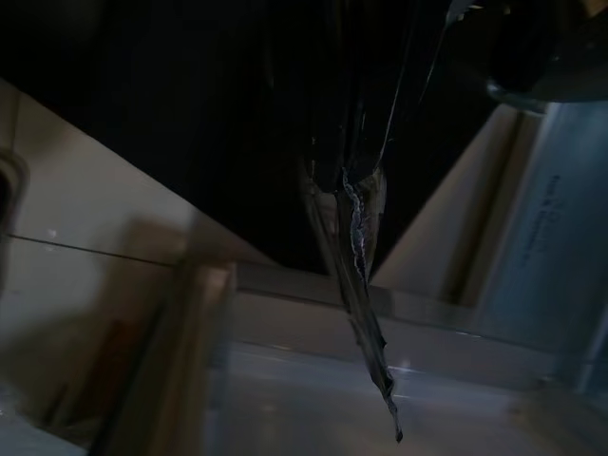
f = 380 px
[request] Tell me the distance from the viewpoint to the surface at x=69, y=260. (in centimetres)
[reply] It's about 64.5 cm away.
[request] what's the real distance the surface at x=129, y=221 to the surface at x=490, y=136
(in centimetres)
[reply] Somewhere around 69.9 cm.
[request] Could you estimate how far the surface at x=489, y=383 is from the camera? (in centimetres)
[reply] Depth: 46.7 cm.
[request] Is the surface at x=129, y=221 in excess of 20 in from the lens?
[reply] yes
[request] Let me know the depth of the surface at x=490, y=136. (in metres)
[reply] 0.752 m.
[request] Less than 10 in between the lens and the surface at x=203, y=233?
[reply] no
